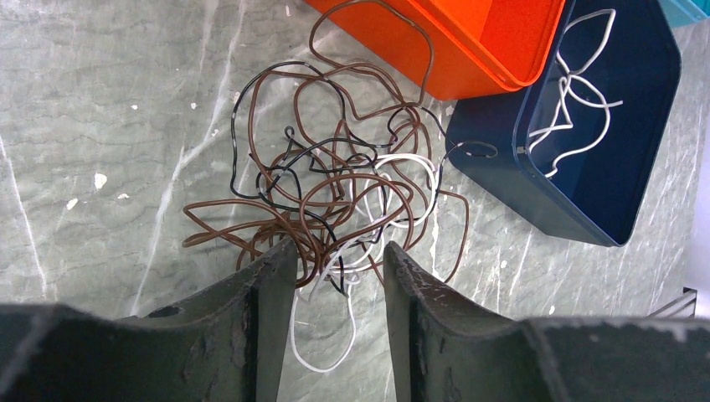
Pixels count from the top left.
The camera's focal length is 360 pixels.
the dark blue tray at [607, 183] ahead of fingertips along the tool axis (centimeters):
14.2
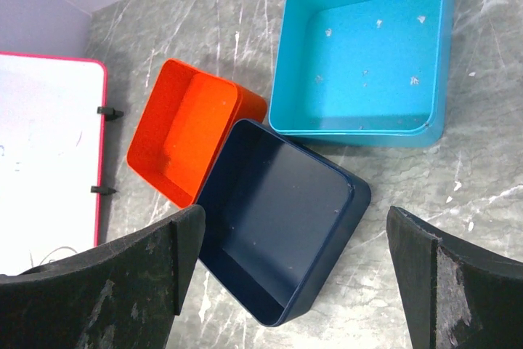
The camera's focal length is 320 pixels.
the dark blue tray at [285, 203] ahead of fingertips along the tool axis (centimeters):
15.1
